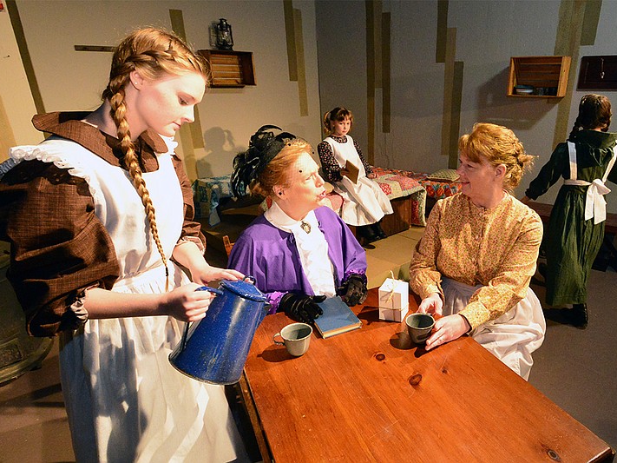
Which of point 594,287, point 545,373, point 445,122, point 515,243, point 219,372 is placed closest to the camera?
point 219,372

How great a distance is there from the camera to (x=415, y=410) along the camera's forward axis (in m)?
0.99

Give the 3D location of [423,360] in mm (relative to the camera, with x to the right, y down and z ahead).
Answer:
(348, 389, 1169)

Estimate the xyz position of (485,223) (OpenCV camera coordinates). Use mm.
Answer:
(702, -31, 1522)

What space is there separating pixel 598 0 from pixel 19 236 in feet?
14.0

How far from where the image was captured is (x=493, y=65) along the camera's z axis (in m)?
3.87

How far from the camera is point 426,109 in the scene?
14.8 ft

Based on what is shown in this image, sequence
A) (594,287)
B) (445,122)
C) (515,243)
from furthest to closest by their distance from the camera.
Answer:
1. (445,122)
2. (594,287)
3. (515,243)

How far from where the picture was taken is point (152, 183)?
3.54ft

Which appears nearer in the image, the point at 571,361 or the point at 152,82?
the point at 152,82

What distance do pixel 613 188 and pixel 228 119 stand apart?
402cm

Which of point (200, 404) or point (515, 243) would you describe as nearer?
point (200, 404)

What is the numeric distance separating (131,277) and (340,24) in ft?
16.1

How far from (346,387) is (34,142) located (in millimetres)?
2443

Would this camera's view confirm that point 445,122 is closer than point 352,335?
No

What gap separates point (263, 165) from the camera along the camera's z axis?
1.58 meters

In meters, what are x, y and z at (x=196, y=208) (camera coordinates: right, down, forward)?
(-1.22, -0.25, 4.31)

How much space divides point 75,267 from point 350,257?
1.16m

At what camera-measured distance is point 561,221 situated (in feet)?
8.66

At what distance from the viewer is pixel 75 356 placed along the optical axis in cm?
109

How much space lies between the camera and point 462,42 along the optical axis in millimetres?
4049

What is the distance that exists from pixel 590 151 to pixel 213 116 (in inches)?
144

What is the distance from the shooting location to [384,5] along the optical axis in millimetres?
4589
